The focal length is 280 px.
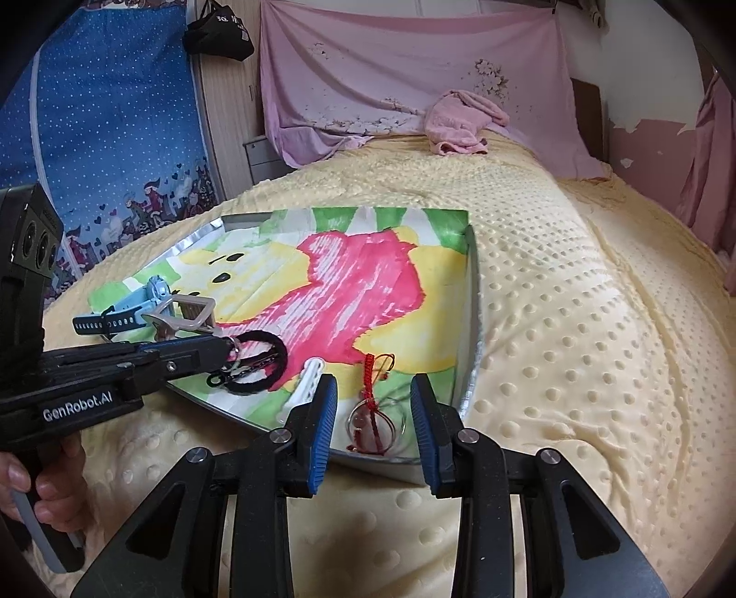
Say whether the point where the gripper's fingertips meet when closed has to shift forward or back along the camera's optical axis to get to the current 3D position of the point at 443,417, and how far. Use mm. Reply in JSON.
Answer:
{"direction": "back", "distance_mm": 43}

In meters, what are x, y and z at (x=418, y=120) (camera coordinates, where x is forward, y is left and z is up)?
(1.005, -0.207, 0.818)

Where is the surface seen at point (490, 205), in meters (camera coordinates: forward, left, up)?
(0.392, -0.187, 0.164)

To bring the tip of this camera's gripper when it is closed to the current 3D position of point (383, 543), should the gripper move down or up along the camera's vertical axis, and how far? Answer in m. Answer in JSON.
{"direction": "down", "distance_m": 0.061}

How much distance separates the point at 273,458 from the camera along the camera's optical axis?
0.07m

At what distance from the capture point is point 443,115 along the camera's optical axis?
877 millimetres

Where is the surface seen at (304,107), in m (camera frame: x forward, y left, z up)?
(1.091, 0.321, 0.989)

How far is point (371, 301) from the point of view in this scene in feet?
0.74

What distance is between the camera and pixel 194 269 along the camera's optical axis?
0.30 meters

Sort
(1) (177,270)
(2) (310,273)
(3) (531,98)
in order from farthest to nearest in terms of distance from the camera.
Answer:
(3) (531,98) → (1) (177,270) → (2) (310,273)

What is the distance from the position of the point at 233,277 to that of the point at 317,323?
0.443 ft

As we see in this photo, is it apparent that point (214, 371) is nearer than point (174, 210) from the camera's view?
Yes

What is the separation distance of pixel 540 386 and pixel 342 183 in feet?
1.78

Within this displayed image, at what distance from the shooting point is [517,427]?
0.13 metres

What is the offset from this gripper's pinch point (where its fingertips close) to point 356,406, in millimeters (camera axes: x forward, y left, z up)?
(18, 8, -16)

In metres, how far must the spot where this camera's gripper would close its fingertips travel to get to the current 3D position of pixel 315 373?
0.05

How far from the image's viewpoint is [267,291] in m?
0.25

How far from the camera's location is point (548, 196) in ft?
1.45

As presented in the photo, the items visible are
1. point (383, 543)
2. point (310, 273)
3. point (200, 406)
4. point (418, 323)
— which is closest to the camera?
point (383, 543)

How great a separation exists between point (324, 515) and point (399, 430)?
0.06 metres

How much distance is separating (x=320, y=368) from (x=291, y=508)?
0.09 m

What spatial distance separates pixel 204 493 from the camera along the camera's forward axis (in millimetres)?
52

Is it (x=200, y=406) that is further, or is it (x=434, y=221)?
(x=434, y=221)

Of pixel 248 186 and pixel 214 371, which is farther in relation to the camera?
pixel 248 186

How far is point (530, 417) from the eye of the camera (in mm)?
131

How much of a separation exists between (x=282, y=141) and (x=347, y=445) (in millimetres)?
1405

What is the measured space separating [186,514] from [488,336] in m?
0.19
